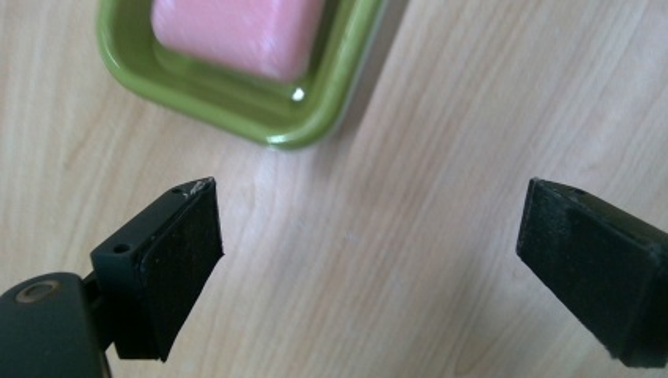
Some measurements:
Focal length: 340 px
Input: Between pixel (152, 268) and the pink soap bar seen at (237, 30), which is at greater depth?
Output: The pink soap bar seen at (237, 30).
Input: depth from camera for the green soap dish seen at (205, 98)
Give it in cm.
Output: 12.4 cm.
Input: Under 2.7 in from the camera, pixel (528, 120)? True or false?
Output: False.
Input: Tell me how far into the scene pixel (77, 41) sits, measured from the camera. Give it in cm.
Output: 16.0 cm.
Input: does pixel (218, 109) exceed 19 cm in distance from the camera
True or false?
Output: False.
